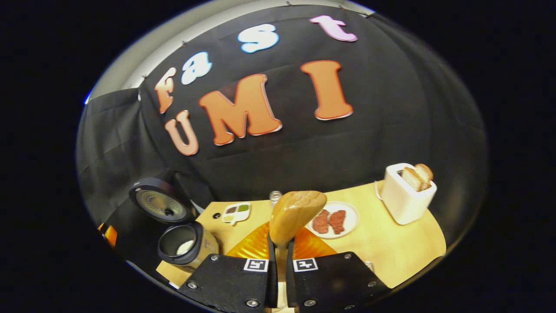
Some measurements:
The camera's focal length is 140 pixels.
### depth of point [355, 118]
53 centimeters

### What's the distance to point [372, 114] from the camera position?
50 centimeters

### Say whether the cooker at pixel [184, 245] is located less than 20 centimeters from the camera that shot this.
nope

